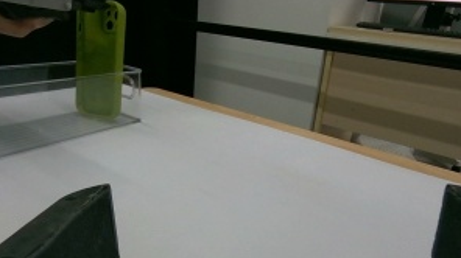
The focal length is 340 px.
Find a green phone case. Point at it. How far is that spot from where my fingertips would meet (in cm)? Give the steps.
Where the fingertips would meet: pixel (270, 201), depth: about 11.2 cm
Green phone case: pixel (100, 24), depth: about 45.5 cm
Ahead = object depth - fingertip depth = 45.5 - 11.2 = 34.3 cm
Right of the fingertips: about -20.2 cm
Down from the fingertips: about -21.5 cm
Distance = sqrt(ahead^2 + right^2 + down^2) = sqrt(34.3^2 + (-20.2)^2 + (-21.5)^2) = 45.2 cm
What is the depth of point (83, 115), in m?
0.424
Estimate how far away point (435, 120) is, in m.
1.326
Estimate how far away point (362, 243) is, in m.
0.276
